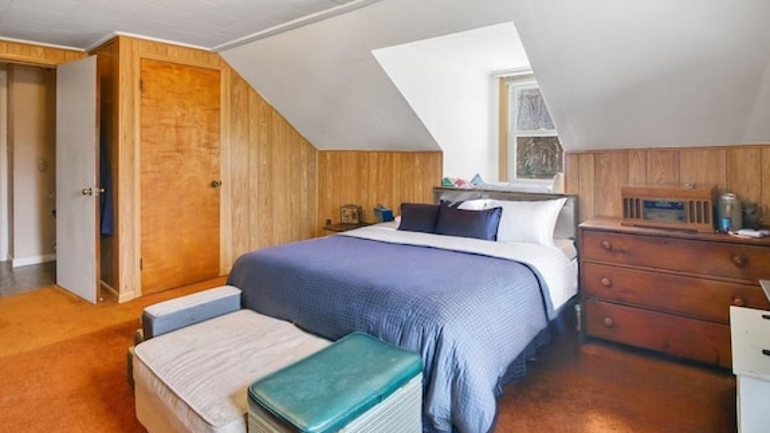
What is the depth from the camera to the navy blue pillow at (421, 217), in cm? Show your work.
Edges: (400, 217), (438, 217)
Actual size parallel to the image plane ≈ 29.3 cm
Apparent size = 438 - 400 = 38 px
Focal length ≈ 440 px
Depth = focal length · actual size / apparent size = 440 · 29.3 / 38 = 339.3 cm
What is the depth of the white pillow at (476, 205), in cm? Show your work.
Edges: (458, 206), (492, 203)
Actual size parallel to the image plane ≈ 26.3 cm
Apparent size = √((492 - 458)² + (206 - 203)²) = 34 px
Depth = focal length · actual size / apparent size = 440 · 26.3 / 34 = 340.4 cm
